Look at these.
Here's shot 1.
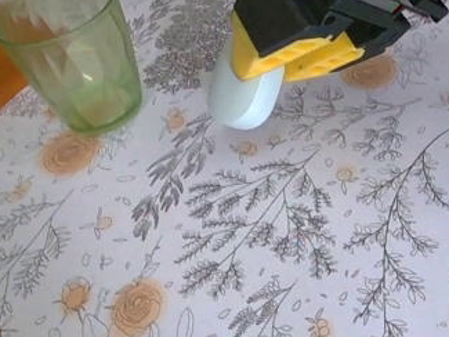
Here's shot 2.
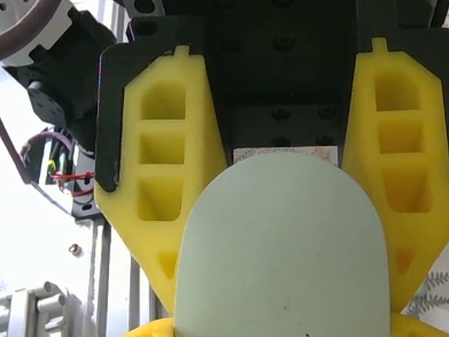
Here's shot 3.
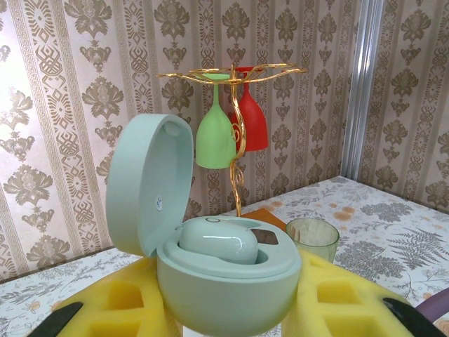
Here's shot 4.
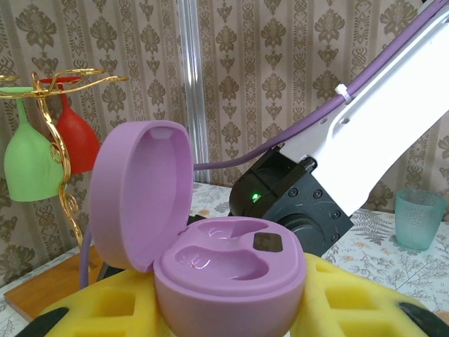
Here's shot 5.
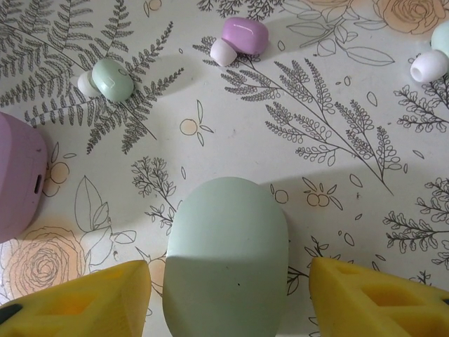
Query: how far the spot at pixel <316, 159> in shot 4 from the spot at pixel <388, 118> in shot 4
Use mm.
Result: around 59 millimetres
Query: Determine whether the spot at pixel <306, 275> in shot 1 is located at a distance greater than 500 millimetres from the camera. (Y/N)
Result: N
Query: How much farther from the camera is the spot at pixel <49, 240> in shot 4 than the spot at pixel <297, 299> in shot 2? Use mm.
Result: 493 millimetres
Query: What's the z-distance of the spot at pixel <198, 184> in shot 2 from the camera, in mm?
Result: around 102 millimetres
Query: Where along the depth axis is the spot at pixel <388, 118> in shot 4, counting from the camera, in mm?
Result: around 190 millimetres
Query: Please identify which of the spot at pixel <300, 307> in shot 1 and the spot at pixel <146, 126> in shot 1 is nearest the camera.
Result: the spot at pixel <300, 307> in shot 1
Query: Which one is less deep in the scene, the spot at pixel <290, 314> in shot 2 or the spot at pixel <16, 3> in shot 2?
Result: the spot at pixel <290, 314> in shot 2
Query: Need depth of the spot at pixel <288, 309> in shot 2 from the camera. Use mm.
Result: around 78 millimetres
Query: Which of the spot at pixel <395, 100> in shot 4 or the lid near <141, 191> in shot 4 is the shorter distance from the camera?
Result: the lid near <141, 191> in shot 4
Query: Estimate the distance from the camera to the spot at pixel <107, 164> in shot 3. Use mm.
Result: around 521 millimetres
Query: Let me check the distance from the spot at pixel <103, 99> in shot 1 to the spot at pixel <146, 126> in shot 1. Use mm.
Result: around 38 millimetres
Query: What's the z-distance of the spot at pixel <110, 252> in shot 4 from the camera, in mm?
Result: around 64 millimetres
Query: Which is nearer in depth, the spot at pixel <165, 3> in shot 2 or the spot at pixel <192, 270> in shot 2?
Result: the spot at pixel <192, 270> in shot 2
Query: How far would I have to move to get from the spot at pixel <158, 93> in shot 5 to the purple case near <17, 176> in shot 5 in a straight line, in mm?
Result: around 70 millimetres
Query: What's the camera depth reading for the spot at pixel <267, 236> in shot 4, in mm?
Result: around 86 millimetres
